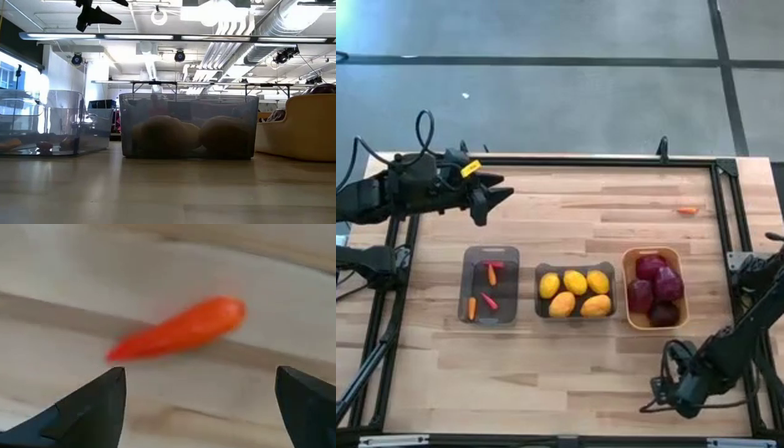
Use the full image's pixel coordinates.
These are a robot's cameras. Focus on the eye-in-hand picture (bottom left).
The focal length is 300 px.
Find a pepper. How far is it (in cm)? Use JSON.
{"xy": [177, 330], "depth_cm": 11.1}
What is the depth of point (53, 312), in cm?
11.8
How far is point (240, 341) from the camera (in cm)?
12.0
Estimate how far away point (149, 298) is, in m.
0.111
